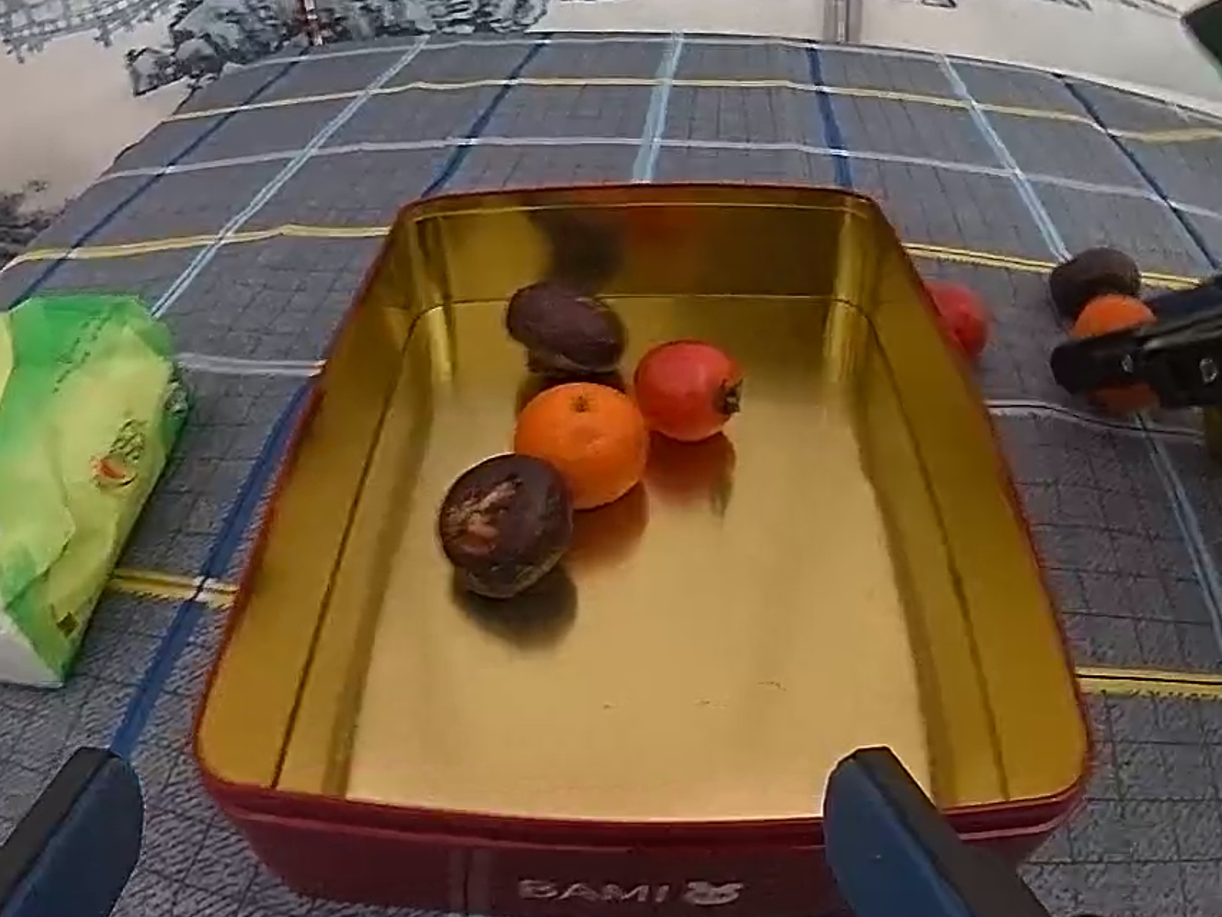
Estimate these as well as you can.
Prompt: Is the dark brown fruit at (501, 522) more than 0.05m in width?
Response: no

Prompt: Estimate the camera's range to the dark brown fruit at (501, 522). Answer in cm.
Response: 22.2

